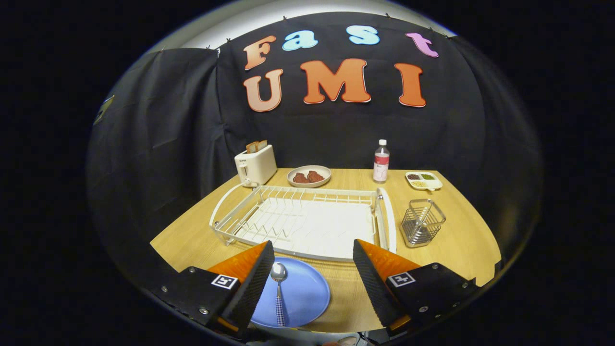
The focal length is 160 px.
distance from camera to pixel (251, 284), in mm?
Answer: around 73 mm
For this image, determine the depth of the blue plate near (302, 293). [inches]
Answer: around 8 in
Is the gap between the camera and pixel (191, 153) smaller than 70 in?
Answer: yes
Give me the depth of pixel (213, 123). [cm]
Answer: around 78 cm
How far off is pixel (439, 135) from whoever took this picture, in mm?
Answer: around 579 mm
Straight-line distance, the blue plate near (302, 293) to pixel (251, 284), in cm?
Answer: around 19 cm
